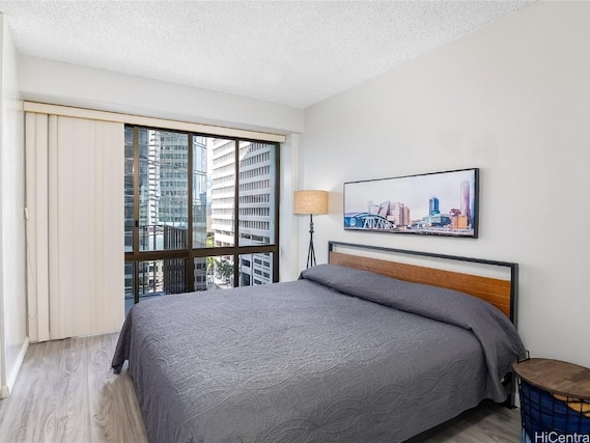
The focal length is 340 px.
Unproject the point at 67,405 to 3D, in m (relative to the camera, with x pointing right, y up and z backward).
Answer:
(-1.43, -1.16, -2.13)

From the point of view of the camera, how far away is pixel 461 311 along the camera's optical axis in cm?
207

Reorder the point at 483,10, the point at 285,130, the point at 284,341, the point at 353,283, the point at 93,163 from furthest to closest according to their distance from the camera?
the point at 285,130, the point at 93,163, the point at 353,283, the point at 483,10, the point at 284,341

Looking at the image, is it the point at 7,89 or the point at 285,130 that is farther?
the point at 285,130

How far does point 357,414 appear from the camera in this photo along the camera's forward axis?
1440 mm

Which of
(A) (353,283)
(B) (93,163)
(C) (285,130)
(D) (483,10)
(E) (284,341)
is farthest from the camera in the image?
(C) (285,130)

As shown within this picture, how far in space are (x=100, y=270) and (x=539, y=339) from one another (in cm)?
368

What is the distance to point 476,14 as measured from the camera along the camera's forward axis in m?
2.28

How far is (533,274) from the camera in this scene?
2.16 m

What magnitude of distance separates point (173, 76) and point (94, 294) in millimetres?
2278

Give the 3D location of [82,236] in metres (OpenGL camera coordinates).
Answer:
(-2.08, -0.14, -3.31)

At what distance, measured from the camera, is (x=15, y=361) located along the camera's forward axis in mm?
2513

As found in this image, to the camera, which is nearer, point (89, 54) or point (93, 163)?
point (89, 54)

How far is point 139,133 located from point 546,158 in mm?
3601

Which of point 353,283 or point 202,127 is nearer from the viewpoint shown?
point 353,283

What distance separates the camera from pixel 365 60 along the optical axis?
2931mm

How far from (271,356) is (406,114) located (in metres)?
2.32

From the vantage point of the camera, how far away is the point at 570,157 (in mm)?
1992

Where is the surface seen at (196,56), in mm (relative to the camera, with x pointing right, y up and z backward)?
(-828, 1384, -2859)

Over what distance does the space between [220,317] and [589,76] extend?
2563mm

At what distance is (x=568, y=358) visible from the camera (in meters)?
2.00

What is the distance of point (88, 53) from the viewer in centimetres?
281

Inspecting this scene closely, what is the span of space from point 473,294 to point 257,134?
9.73ft
